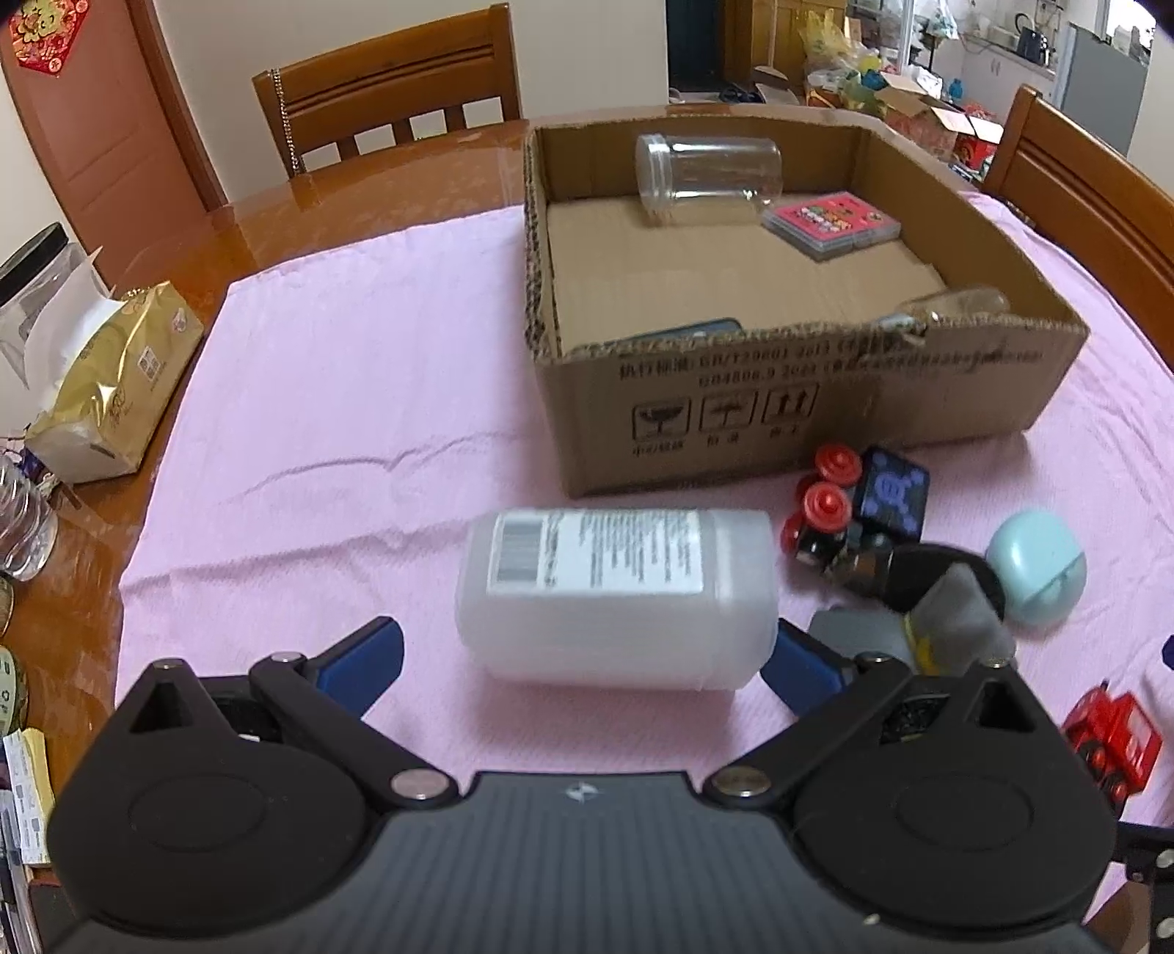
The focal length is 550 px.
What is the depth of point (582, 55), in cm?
149.8
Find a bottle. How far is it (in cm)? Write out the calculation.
Pixel: (564, 597)
Opposite edges: (457, 597), (777, 600)
Apparent span = sqrt((777 - 457)^2 + (600 - 597)^2) = 320 px
Actual span ≈ 8.1 cm
Distance = focal length * actual span / apparent span = 550 * 8.1 / 320 = 13.9 cm
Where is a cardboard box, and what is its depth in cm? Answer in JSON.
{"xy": [662, 409], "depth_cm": 18.0}
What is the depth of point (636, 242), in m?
0.31
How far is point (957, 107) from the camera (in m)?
2.15
